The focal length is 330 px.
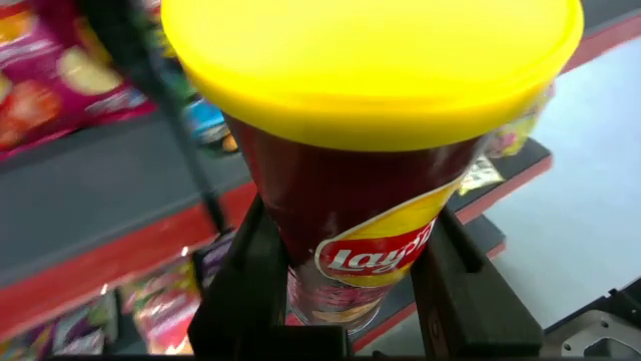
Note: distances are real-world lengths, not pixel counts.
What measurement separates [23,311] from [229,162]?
0.205 meters

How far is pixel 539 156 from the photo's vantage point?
914 mm

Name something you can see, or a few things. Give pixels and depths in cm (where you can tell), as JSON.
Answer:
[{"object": "grey metal shelf", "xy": [100, 191], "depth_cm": 31.5}, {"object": "broad yellow plastic lid", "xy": [371, 60]}, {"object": "dark red cardboard chip tube", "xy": [362, 201]}]

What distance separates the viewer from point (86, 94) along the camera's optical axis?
13.79 inches

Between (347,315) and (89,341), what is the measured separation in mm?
684

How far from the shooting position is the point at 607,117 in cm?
176.7

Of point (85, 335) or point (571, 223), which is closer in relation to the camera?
point (85, 335)

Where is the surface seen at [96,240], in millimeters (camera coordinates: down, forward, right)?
(44, 278, -191)

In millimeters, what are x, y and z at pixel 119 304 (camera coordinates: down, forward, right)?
(235, 661, -407)

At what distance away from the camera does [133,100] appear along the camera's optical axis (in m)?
0.382

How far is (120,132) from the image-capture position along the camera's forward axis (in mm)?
373

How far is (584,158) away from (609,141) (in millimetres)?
220

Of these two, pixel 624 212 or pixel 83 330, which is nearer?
pixel 83 330

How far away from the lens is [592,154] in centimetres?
161.9

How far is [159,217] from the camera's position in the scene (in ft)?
0.955

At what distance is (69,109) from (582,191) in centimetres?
187.0

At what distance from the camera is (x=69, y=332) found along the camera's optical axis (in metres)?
0.622

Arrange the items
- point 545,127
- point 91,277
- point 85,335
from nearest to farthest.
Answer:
point 91,277
point 85,335
point 545,127
